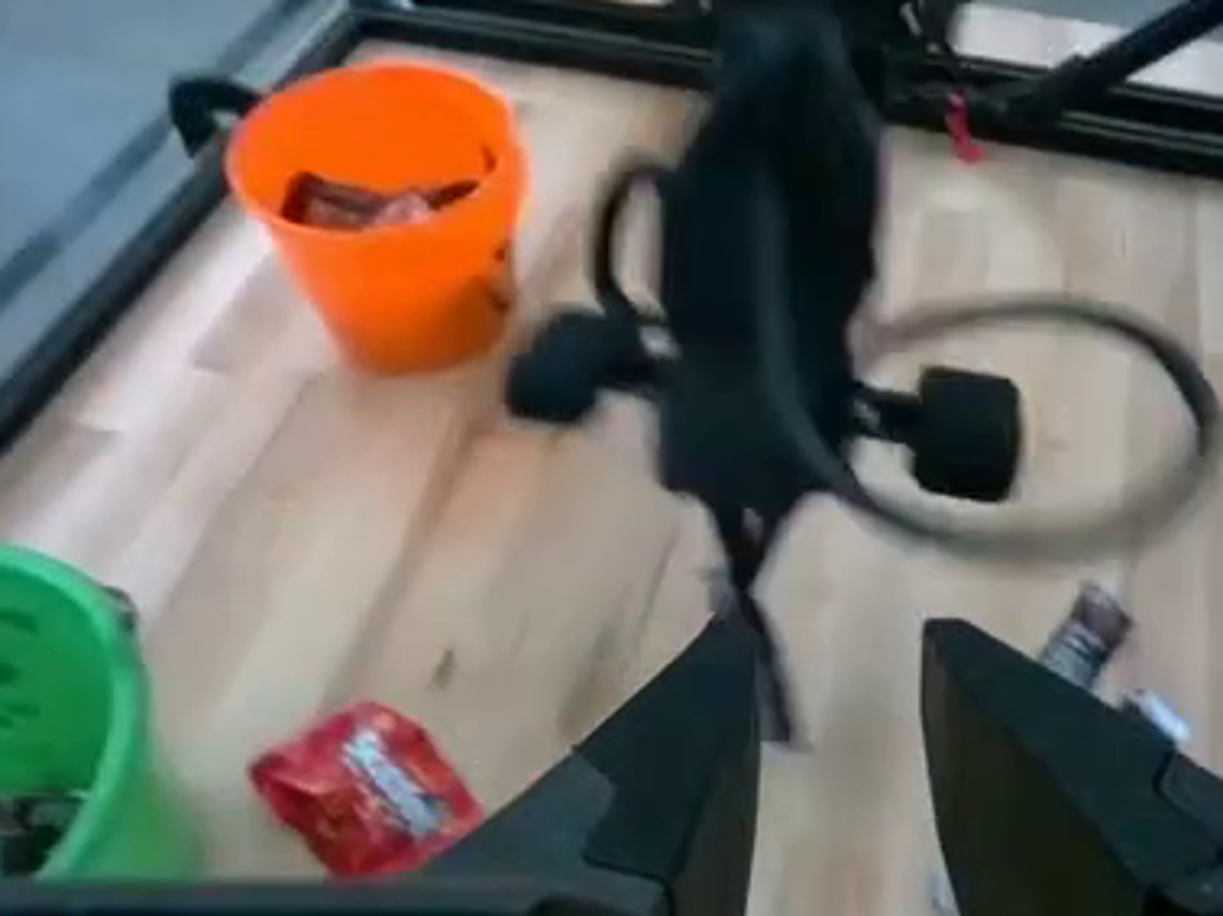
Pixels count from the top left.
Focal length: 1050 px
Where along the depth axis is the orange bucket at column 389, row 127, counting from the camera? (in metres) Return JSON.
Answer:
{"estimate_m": 0.603}
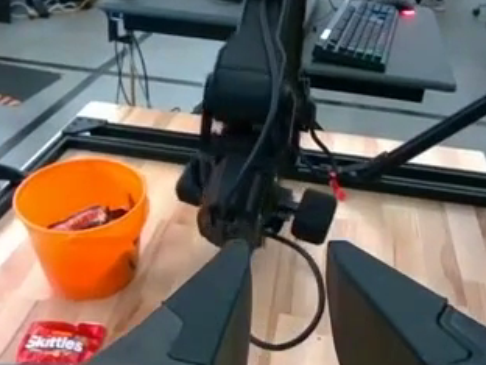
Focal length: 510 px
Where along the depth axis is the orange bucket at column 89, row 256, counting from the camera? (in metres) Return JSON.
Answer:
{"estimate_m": 0.542}
